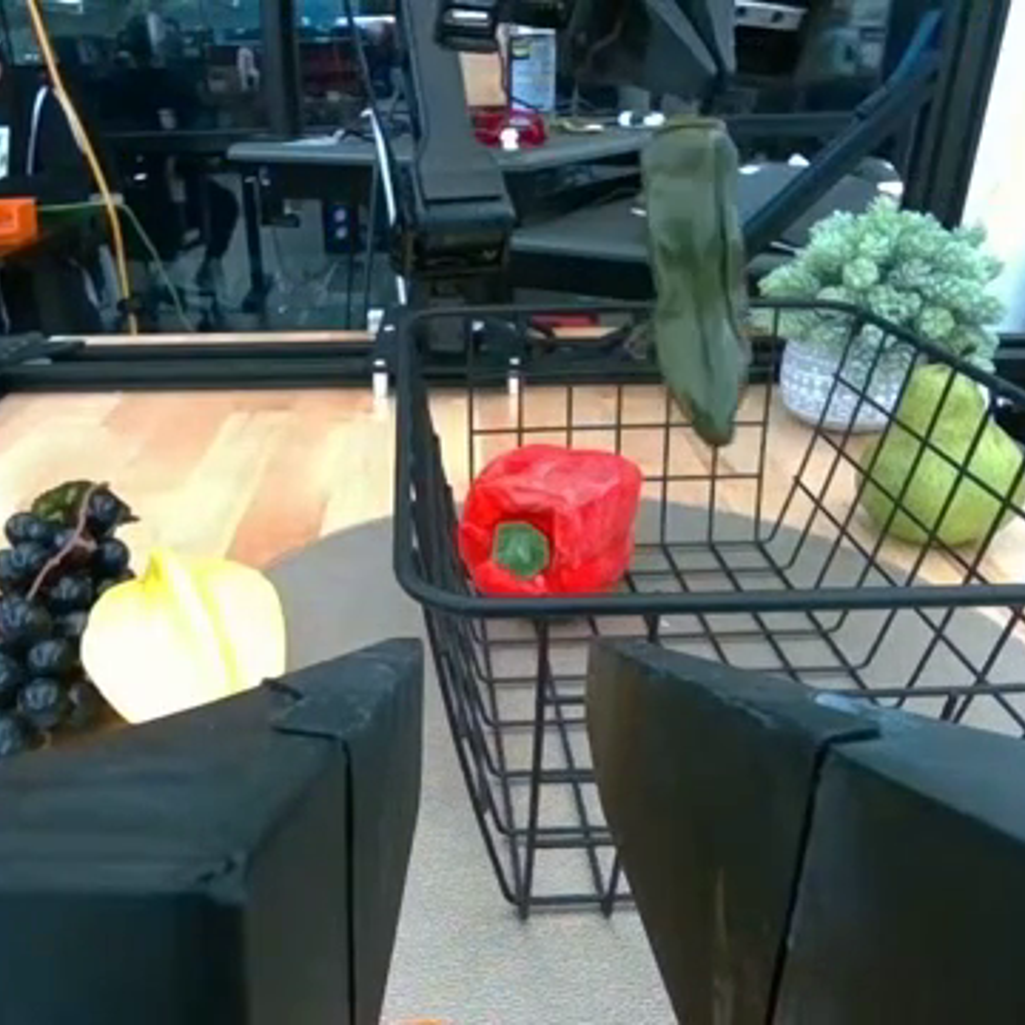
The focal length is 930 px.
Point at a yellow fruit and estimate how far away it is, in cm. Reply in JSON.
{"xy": [186, 627], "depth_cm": 32.9}
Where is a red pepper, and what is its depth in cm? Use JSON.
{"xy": [553, 496], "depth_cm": 40.5}
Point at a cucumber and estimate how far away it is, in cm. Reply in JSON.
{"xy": [687, 160], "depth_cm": 36.3}
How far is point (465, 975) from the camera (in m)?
0.26
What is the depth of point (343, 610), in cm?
44.8
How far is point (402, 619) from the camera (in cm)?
43.9
